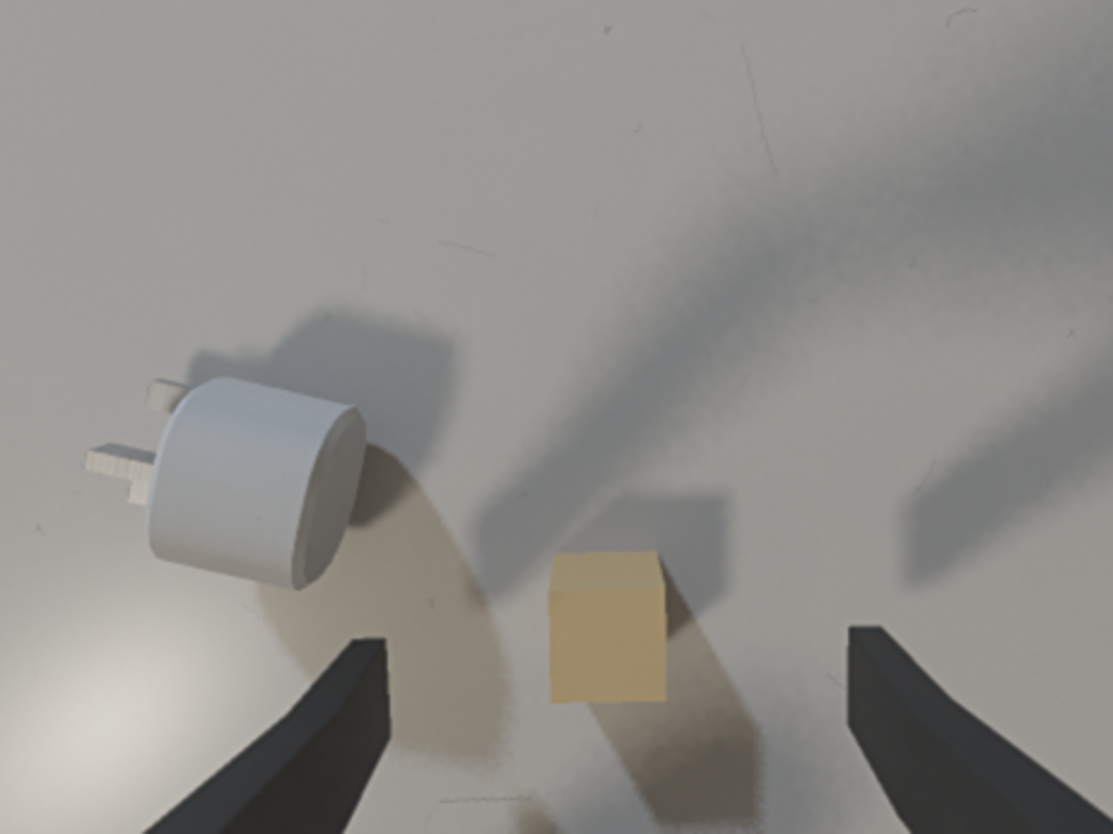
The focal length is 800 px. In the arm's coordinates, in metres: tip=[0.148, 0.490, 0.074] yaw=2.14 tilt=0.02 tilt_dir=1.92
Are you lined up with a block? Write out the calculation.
Block: pixel (605, 627)
Spot straight below the gripper: (617, 670)
Gap right in the image: about -0.002 m
Gap up in the image: about 0.010 m
Image right, in the arm's axes = (cos(yaw), sin(yaw)) = (cos(2.14), sin(2.14)) = (-0.539, 0.842)
Image up, in the arm's axes = (-sin(yaw), cos(yaw)) = (-0.842, -0.539)
Move = gap right * image right + gap up * image up = -0.002 * (-0.539, 0.842) + 0.010 * (-0.842, -0.539) = (-0.007, -0.007) m
New position = tip + move = (0.148, 0.490) + (-0.007, -0.007) = (0.141, 0.483) m
Distance to move = sqrt((-0.007)^2 + (-0.007)^2) = 0.010 m
Lined up (within 0.02 m)? 0.010 < 0.02, so yes
